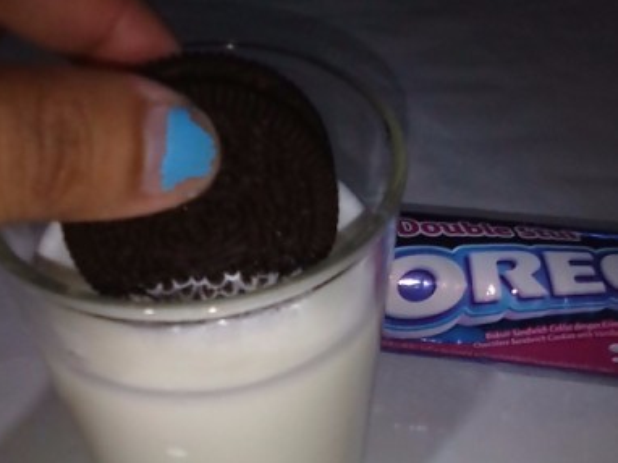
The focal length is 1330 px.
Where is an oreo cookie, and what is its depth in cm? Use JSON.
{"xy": [238, 201], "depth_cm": 21.2}
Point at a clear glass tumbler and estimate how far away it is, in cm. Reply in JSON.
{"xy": [235, 379], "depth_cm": 21.5}
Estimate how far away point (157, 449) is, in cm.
23.0
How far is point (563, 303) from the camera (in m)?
0.30
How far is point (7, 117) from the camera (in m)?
0.20
